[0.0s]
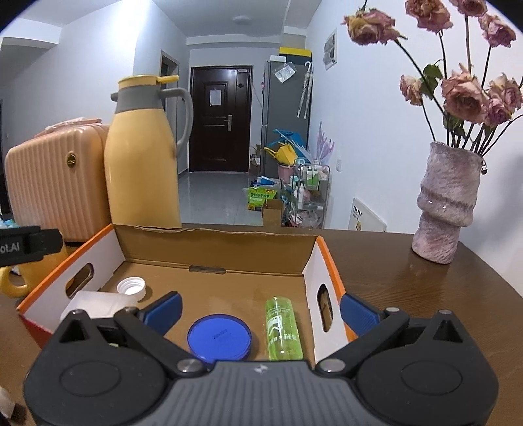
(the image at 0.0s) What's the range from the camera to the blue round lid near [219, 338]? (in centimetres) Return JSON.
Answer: {"result_cm": 23.0}
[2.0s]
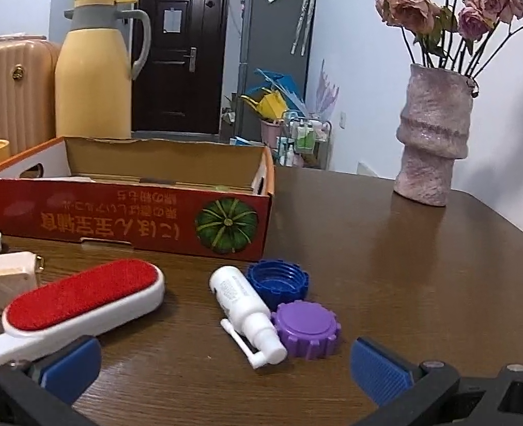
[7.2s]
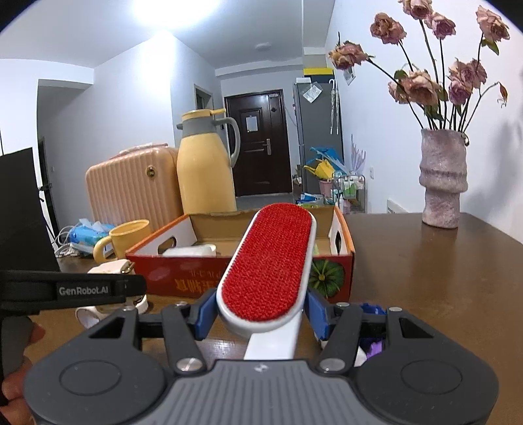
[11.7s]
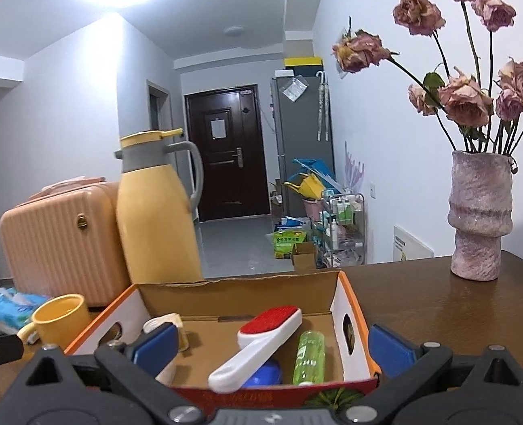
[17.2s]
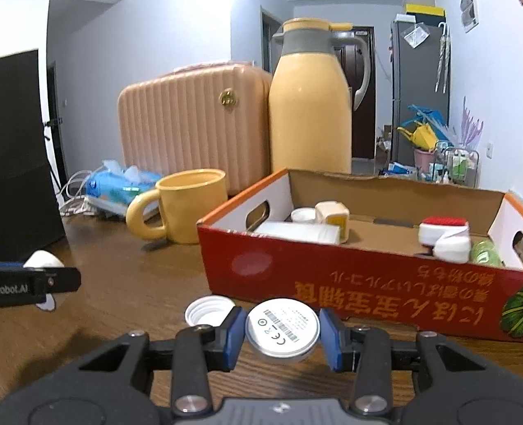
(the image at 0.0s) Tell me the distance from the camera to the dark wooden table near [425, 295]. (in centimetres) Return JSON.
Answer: {"result_cm": 32.0}
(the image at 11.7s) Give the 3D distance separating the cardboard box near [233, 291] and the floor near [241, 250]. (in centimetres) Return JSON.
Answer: {"result_cm": 288.0}
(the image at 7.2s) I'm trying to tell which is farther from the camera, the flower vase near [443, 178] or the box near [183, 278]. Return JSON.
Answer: {"result": "flower vase"}
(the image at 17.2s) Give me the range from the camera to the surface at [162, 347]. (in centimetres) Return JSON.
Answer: {"result_cm": 9.2}
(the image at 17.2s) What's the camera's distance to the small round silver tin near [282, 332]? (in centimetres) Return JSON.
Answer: {"result_cm": 13.0}
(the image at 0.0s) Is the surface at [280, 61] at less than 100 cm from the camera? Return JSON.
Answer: {"result": false}
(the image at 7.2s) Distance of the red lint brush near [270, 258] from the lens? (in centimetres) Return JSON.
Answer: {"result_cm": 14.5}
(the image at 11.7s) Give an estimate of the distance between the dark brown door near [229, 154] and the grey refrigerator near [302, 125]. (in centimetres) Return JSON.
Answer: {"result_cm": 191.3}
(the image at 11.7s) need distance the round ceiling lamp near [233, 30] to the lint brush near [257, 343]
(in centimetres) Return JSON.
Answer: {"result_cm": 405.5}
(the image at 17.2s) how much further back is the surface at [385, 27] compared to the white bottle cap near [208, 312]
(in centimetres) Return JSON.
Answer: {"result_cm": 336.3}
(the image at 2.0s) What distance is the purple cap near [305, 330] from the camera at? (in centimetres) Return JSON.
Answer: {"result_cm": 26.0}
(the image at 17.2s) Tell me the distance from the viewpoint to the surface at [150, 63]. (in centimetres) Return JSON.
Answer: {"result_cm": 277.8}
